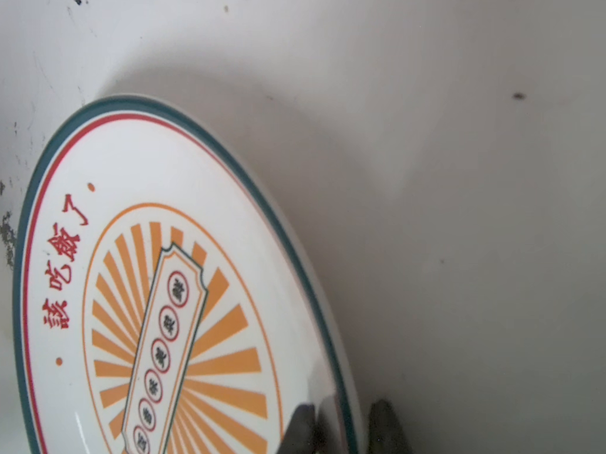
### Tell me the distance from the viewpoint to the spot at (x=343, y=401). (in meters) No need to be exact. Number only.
0.09

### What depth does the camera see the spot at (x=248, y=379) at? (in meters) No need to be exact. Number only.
0.12

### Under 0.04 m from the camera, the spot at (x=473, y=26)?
No.

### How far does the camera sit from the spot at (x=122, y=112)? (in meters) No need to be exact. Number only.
0.13

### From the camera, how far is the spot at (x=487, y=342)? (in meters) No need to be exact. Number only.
0.08

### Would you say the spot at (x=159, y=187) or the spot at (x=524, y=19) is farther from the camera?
spot at (x=159, y=187)

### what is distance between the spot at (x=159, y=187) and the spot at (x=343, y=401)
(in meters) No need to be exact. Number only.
0.08

